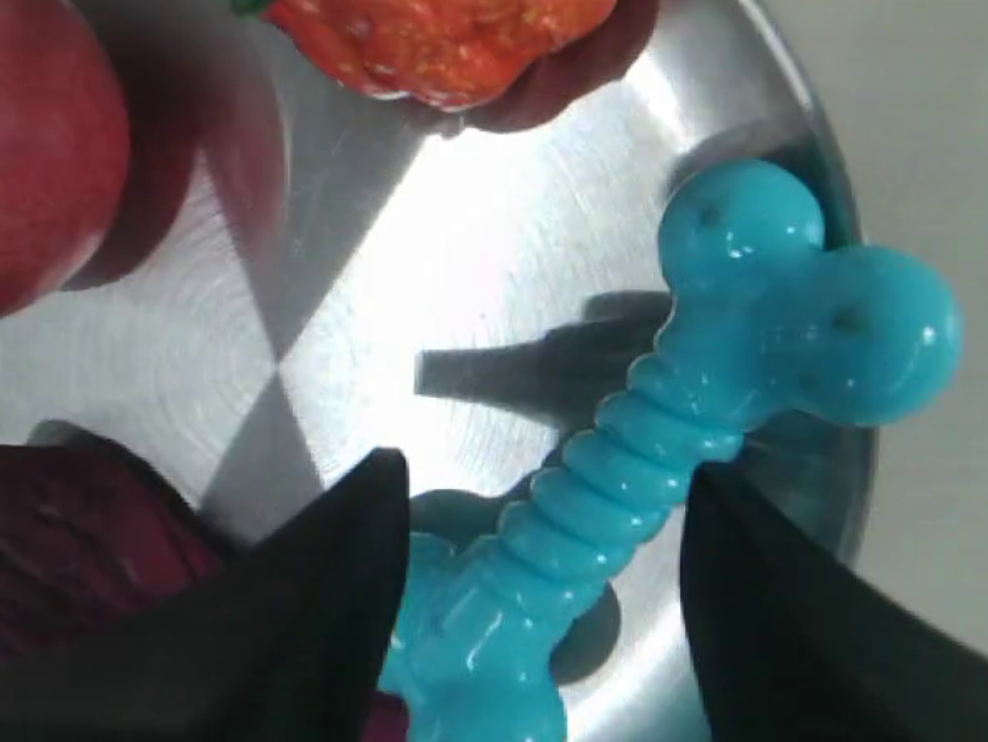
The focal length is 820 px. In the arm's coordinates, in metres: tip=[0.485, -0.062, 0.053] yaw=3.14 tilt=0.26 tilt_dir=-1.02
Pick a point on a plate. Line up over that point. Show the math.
Plate: pixel (385, 277)
Where the gripper would land: (560, 466)
Error right in the picture ≈ -0.044 m
Error up in the picture ≈ 0.031 m
Picture right, in the arm's axes = (cos(yaw), sin(yaw)) = (cos(3.14), sin(3.14)) = (-1.000, 0.002)
Picture up, in the arm's axes = (-sin(yaw), cos(yaw)) = (-0.002, -1.000)
Move = error right × picture right + error up × picture up = -0.044 × (-1.000, 0.002) + 0.031 × (-0.002, -1.000) = (0.044, -0.031) m
Goal = tip + move = (0.485, -0.062) + (0.044, -0.031) = (0.529, -0.093) m
Length of the move = √(0.044² + (-0.031)²) = 0.054 m
Lined up before the move (within 0.02 m)? 0.054 ≥ 0.02, so no
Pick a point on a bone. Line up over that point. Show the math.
Bone: pixel (666, 426)
Where the gripper would land: (560, 466)
Error right in the picture ≈ 0.019 m
Error up in the picture ≈ 0.009 m
Picture right, in the arm's axes = (cos(yaw), sin(yaw)) = (cos(3.14), sin(3.14)) = (-1.000, 0.002)
Picture up, in the arm's axes = (-sin(yaw), cos(yaw)) = (-0.002, -1.000)
Move = error right × picture right + error up × picture up = 0.019 × (-1.000, 0.002) + 0.009 × (-0.002, -1.000) = (-0.019, -0.009) m
Goal = tip + move = (0.485, -0.062) + (-0.019, -0.009) = (0.466, -0.071) m
Length of the move = √((-0.019)² + (-0.009)²) = 0.021 m
Lined up before the move (within 0.02 m)? 0.021 ≥ 0.02, so no
